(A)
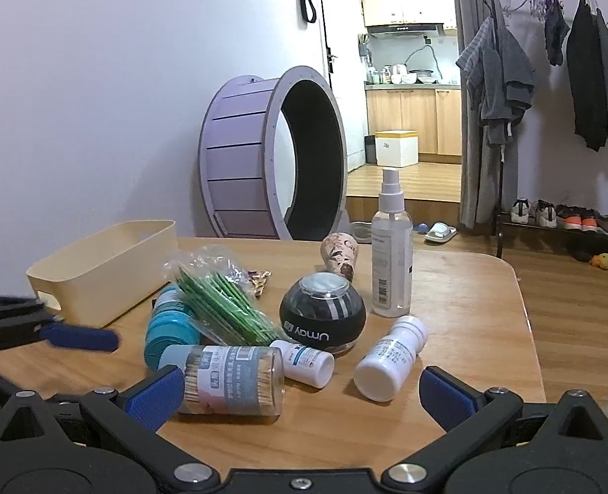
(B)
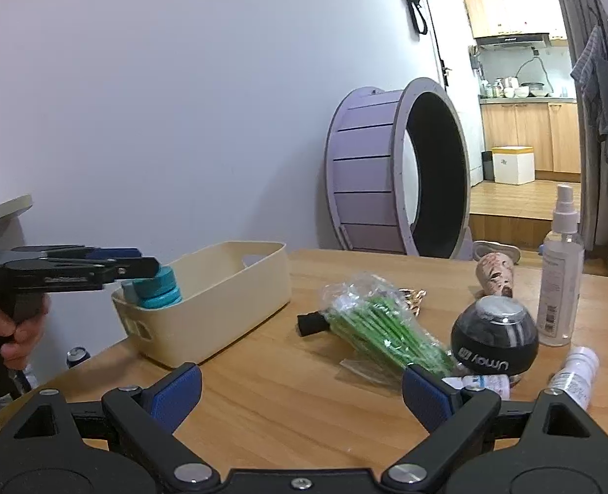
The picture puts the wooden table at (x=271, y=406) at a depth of 10.5 inches.
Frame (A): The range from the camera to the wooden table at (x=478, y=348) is 10.9 inches.
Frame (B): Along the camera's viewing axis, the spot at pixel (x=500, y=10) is 106.9 inches out.
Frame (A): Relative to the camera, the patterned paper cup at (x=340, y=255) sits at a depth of 16.1 inches.
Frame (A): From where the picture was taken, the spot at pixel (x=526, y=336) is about 11.0 inches away.
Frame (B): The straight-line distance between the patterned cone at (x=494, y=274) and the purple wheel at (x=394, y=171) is 31.6 inches.
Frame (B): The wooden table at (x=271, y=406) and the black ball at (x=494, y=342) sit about 6.9 inches from each other.
